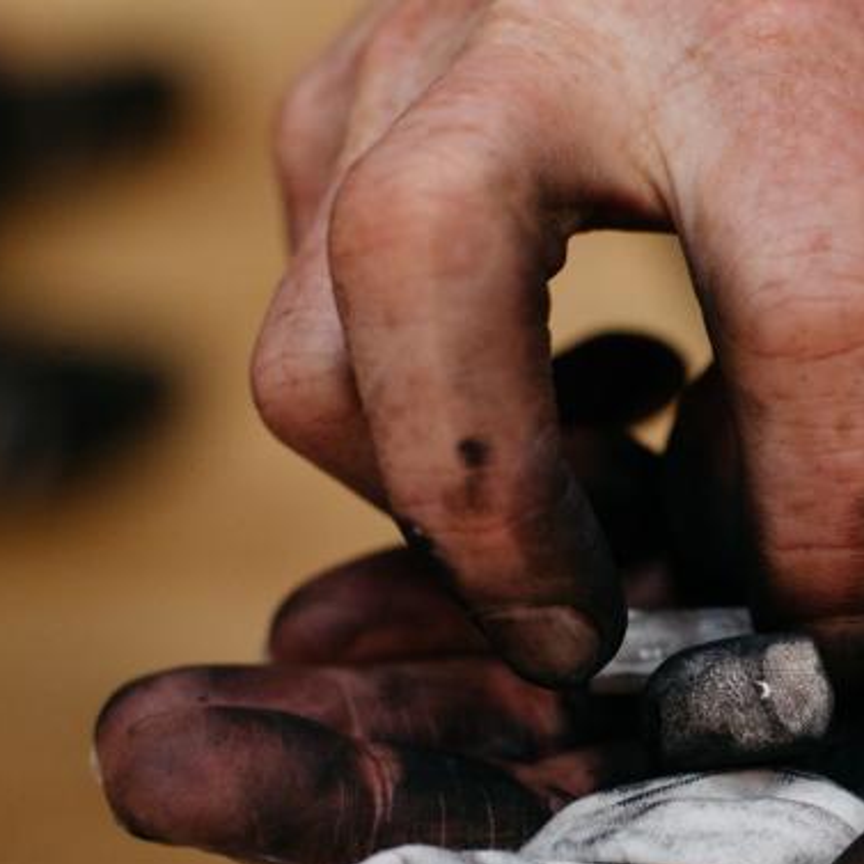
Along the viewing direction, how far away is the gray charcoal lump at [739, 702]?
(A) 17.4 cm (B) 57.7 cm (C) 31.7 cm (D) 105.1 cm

C

